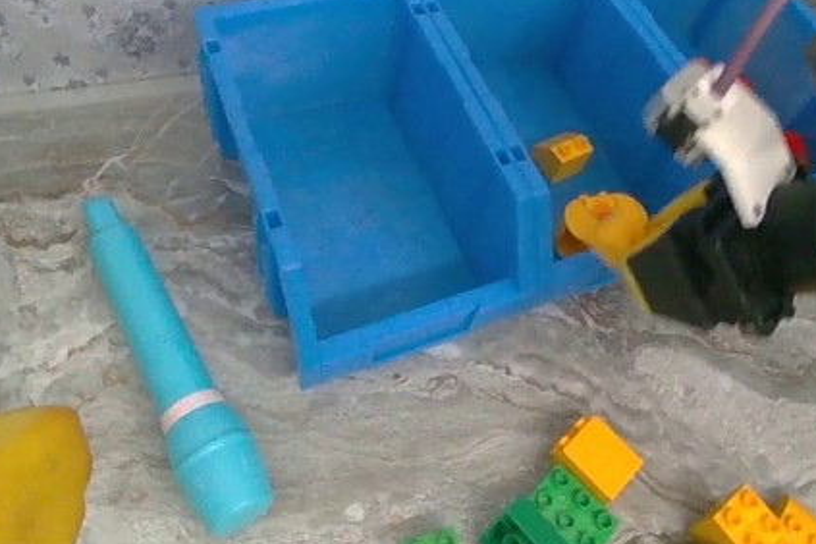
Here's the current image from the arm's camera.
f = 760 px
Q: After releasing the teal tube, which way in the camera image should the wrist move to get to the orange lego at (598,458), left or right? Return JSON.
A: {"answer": "right"}
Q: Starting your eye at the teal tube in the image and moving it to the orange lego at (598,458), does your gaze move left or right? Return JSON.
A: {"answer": "right"}
